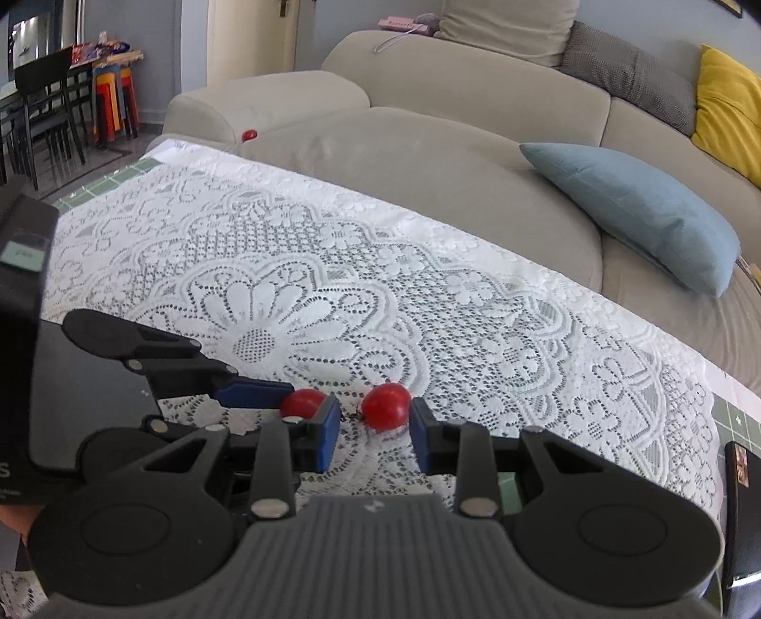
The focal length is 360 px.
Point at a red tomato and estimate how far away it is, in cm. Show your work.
Location: (384, 407)
Endpoints: (364, 416), (411, 397)
Apparent size = √((411 − 364)² + (416 − 397)²) = 51 px
Actual size ≈ 3.2 cm
Distance from the camera = focal length × actual size ÷ apparent size = 360 × 3.2 ÷ 51 = 22.6 cm
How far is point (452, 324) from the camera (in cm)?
30.4
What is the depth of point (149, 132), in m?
1.95
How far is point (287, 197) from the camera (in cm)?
44.0
